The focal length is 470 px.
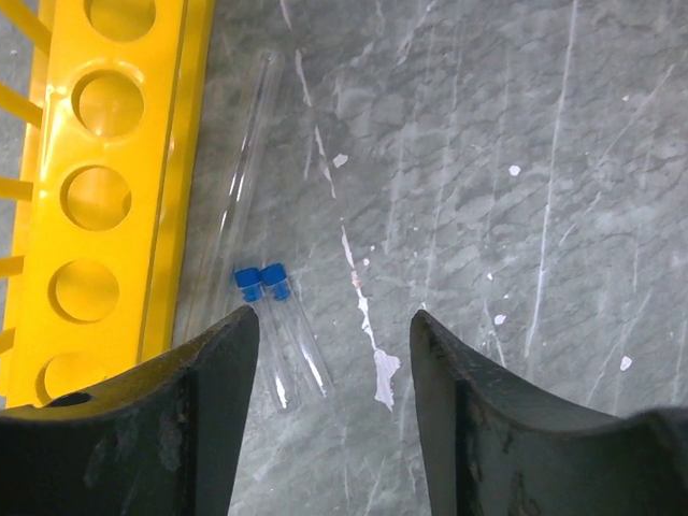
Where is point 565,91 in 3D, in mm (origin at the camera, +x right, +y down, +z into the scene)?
(143, -107, 295)

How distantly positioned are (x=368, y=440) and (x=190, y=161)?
189 mm

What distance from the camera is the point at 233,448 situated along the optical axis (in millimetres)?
118

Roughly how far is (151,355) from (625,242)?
306 millimetres

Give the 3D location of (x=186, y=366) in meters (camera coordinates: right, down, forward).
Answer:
(-0.031, 0.022, 0.093)

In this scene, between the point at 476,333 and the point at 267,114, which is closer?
the point at 267,114

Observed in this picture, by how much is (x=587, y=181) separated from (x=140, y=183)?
0.895ft

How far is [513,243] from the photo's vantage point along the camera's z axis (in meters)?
0.293

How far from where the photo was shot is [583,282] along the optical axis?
0.307 m

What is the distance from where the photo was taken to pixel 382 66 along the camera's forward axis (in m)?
0.267

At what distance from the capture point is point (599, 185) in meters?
0.305

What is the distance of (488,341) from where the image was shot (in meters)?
0.293

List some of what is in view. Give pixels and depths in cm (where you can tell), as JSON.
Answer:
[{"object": "long clear tube", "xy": [242, 183]}, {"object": "yellow holed test-tube rack", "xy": [102, 194], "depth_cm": 16.5}]

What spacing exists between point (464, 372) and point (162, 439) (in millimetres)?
56

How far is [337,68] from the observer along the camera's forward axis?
26.2 cm

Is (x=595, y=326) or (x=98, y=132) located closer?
(x=98, y=132)

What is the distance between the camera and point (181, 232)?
9.46 inches

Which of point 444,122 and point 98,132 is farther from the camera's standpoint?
point 444,122
